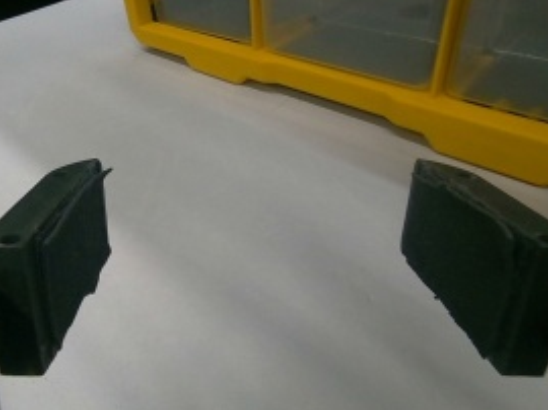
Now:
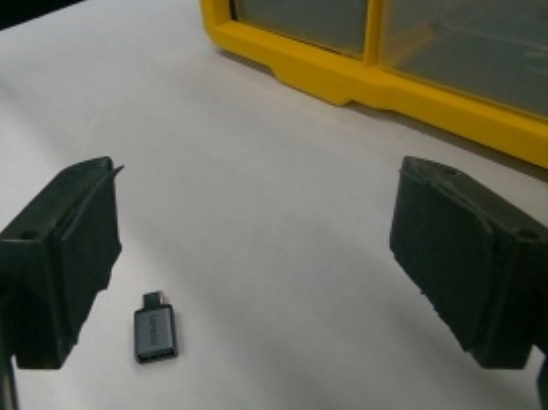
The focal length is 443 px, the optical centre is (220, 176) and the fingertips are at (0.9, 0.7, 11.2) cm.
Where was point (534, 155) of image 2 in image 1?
[371, 105]
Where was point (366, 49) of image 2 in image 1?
[253, 36]
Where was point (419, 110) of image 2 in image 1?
[294, 80]
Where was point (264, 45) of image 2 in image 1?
[179, 39]
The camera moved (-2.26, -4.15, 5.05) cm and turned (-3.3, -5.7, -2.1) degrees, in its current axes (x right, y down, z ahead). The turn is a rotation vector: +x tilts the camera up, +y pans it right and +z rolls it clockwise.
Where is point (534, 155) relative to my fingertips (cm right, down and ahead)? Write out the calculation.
In image 1: (371, 105)
Lens distortion: small
With the camera's turn undone = (371, 105) rotated by (3.3, 5.7, 2.1) degrees = (427, 82)
Disparity in x = 427 − 534 = -107 px
Pixels from centre = 427 − 220 = 207 px
Depth = (focal length × move right − pixels from centre × move ahead) / disparity = (443 × (-2.26) − 207 × 5.05) / (-107) = (-1001.18 − 1045.35) / (-107) = -2046.53 / (-107) = 19.1 cm
Right of the camera ≈ 13.7 cm
Down from the camera ≈ -0.9 cm
From the fingertips = (right, down, depth) − fingertips = (13.7, -0.9, 19.1) − (0.9, 0.7, 11.2) = (12.8, -1.6, 7.9) cm
If I closed now, would that point be between the fingertips? no
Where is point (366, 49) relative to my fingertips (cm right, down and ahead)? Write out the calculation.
In image 1: (253, 36)
Lens distortion: small
With the camera's turn undone = (253, 36) rotated by (3.3, 5.7, 2.1) degrees = (305, 7)
Disparity in x = 305 − 366 = -61 px
Pixels from centre = 305 − 220 = 85 px
Depth = (focal length × move right − pixels from centre × move ahead) / disparity = (443 × (-2.26) − 85 × 5.05) / (-61) = (-1001.18 − 429.25) / (-61) = -1430.43 / (-61) = 23.4 cm
Right of the camera = (x − centre x) × depth / focal length = (366 − 220) × 23.4 / 443 = 7.7 cm
Down from the camera = (y − centre y) × depth / focal length = (49 − 176) × 23.4 / 443 = -6.7 cm
From the fingertips = (right, down, depth) − fingertips = (7.7, -6.7, 23.4) − (0.9, 0.7, 11.2) = (6.8, -7.4, 12.2) cm
If I closed now, would that point be between the fingertips? no
